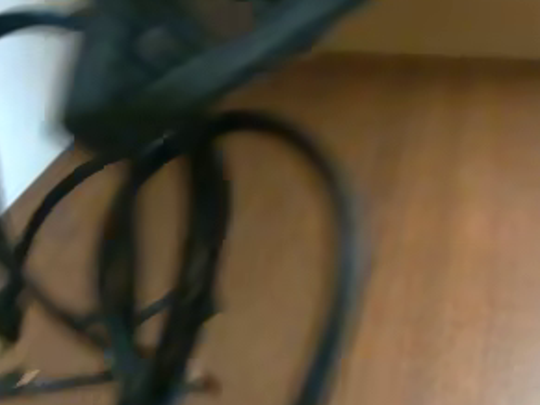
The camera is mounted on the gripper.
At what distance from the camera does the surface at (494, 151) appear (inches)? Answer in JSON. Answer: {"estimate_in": 26.4}
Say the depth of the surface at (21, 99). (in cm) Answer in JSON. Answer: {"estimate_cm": 69.2}
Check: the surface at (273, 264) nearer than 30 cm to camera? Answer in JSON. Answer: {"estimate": false}
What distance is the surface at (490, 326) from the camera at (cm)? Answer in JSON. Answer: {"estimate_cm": 49.6}
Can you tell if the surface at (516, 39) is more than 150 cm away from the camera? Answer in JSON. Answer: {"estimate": false}
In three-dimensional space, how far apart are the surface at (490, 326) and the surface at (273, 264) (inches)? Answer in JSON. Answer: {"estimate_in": 7.9}
